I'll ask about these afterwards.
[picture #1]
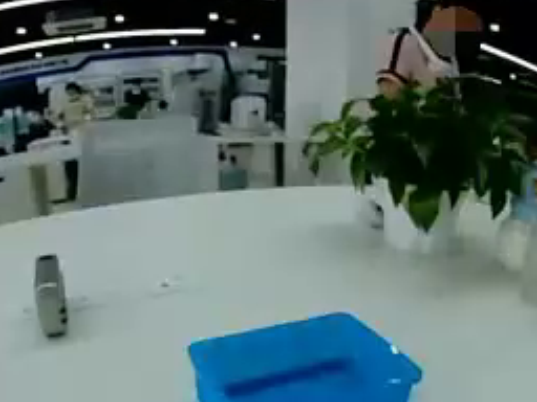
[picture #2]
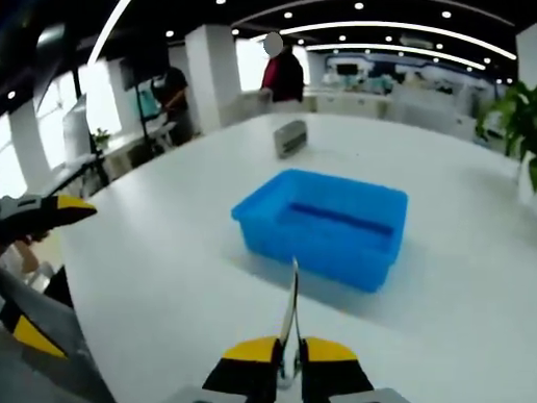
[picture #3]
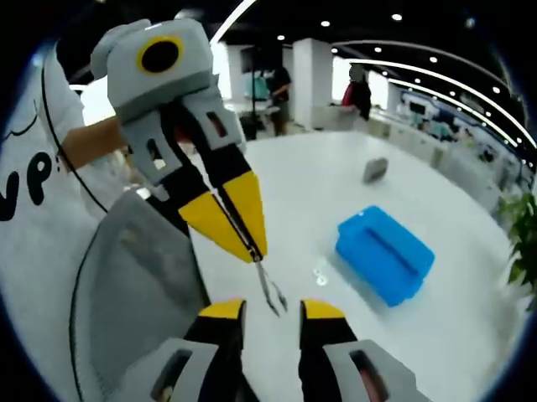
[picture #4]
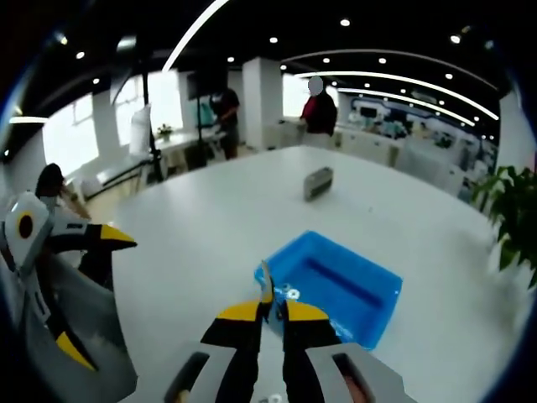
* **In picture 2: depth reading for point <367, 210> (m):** 0.258
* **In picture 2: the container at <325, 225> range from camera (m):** 0.271
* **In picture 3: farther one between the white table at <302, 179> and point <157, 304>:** white table at <302, 179>
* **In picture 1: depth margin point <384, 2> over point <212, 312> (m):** 2.525
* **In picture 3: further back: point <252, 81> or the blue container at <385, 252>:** point <252, 81>
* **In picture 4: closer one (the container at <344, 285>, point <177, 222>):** container at <344, 285>
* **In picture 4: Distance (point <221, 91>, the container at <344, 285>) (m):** 1.907
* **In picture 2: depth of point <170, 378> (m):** 0.128
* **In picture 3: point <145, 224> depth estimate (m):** 0.243
